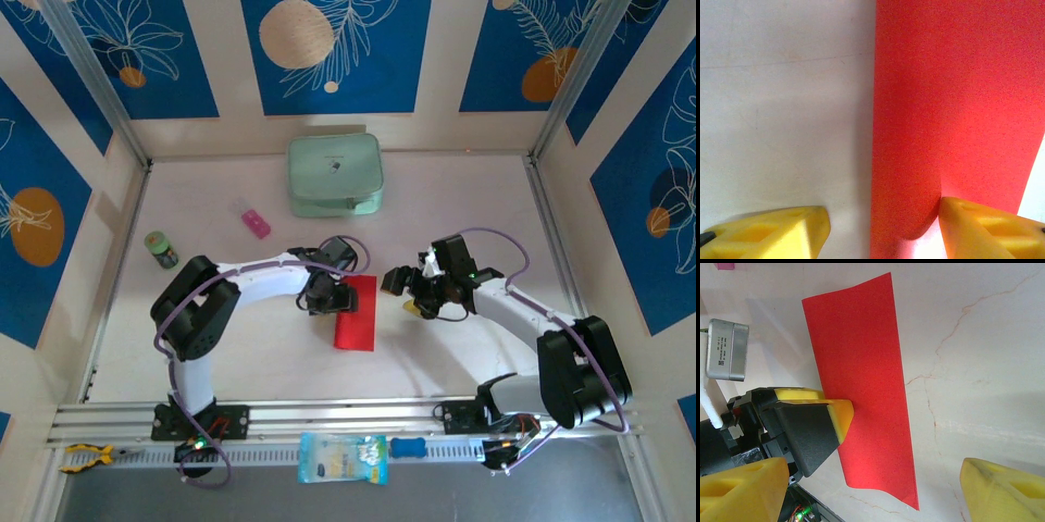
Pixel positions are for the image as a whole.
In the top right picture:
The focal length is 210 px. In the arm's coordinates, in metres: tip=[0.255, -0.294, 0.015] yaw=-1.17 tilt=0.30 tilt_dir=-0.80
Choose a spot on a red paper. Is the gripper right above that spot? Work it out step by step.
Red paper: at (953, 107)
Where the gripper would land: (876, 208)
Gap right in the image ≈ 0.029 m
Gap up in the image ≈ 0.044 m
Image right, in the arm's axes = (cos(yaw), sin(yaw)) = (cos(-1.17), sin(-1.17)) = (0.390, -0.921)
Image up, in the arm's axes = (-sin(yaw), cos(yaw)) = (0.921, 0.390)
Move = gap right × image right + gap up × image up = 0.029 × (0.390, -0.921) + 0.044 × (0.921, 0.390) = (0.052, -0.010) m
Goal = tip + move = (0.255, -0.294) + (0.052, -0.010) = (0.307, -0.304) m
Length of the move = √(0.052² + (-0.010)²) = 0.053 m
Lined up (within 0.02 m)? 0.053 ≥ 0.02, so no
